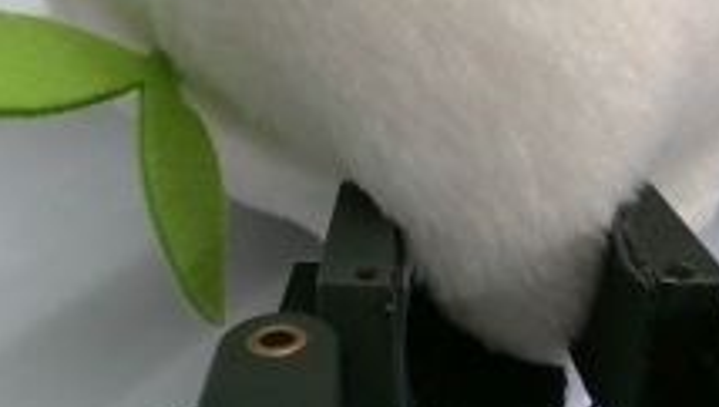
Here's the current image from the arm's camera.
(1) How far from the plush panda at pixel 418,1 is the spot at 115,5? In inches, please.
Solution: That's roughly 1.8 in.
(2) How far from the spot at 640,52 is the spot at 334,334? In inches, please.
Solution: That's roughly 1.8 in.
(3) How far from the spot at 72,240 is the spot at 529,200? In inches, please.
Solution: That's roughly 3.8 in.
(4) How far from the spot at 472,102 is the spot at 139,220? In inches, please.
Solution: That's roughly 3.6 in.
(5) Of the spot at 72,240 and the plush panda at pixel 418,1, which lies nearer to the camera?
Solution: The plush panda at pixel 418,1 sits closer.
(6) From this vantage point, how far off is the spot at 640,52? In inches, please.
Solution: Close to 3.1 in.
